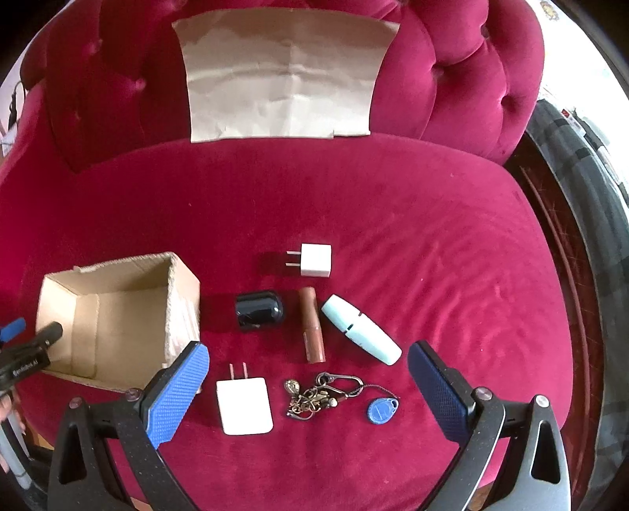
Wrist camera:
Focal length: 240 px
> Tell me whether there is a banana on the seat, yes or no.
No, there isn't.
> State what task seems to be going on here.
Probably putting small items into a box.
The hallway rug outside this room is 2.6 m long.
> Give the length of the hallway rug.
The hallway rug is 2.6 m long.
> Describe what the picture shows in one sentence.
A gripper with blue pads reaches over a tufted magenta velvet chair holding an open cardboard box, two white plug adapters, a bunch of keychain items with a blue fob, and a few small cylindrical objects.
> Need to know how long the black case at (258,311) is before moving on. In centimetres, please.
4.2cm
